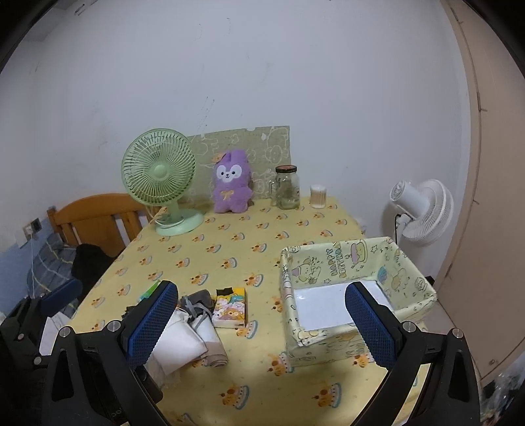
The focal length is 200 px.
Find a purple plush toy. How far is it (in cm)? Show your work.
Pixel: (232, 172)
Edges: (214, 181), (249, 181)
Span in pixels = 249 - 214 = 35 px
Real span ≈ 12.1 cm
Depth = focal length * real span / span in pixels = 200 * 12.1 / 35 = 69.1 cm
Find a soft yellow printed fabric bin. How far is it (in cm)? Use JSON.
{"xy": [378, 259], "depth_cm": 31.4}
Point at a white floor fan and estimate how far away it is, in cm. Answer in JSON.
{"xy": [427, 204], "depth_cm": 57.7}
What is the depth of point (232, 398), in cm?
18.4
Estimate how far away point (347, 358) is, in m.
0.22
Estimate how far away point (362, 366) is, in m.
0.20
